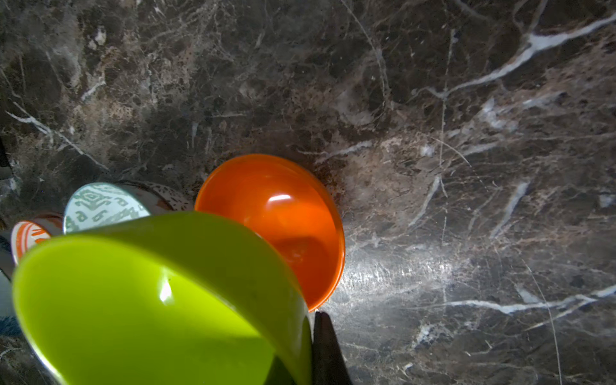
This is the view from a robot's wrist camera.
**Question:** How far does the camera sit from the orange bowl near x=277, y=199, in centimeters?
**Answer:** It's 17.6 centimeters away.

